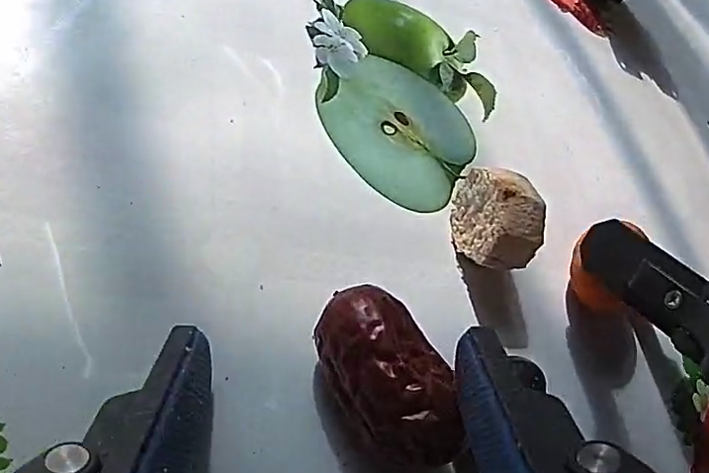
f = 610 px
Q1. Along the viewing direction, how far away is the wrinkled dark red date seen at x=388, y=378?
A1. around 5 inches

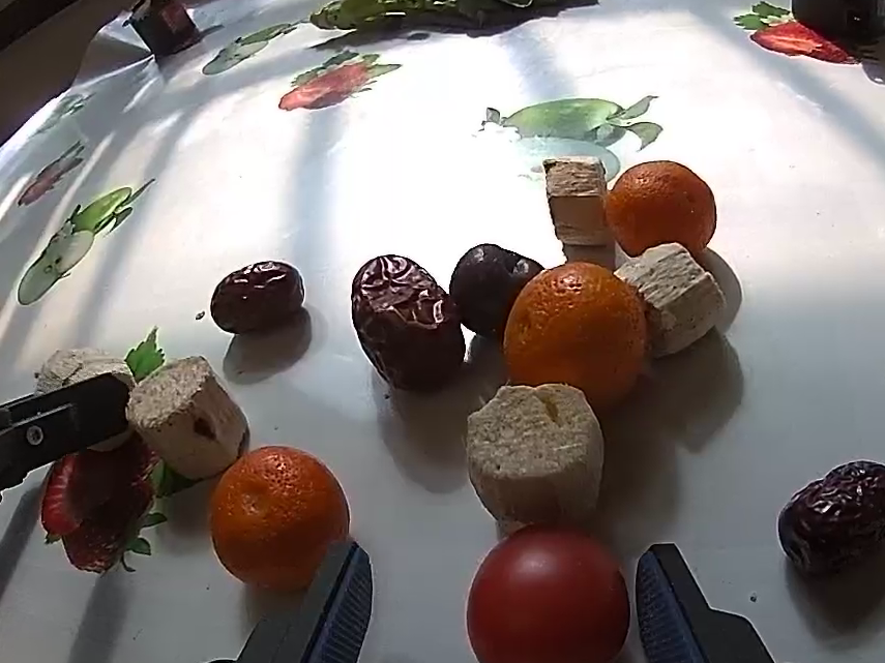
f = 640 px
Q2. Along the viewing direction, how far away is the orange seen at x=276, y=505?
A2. around 5 inches

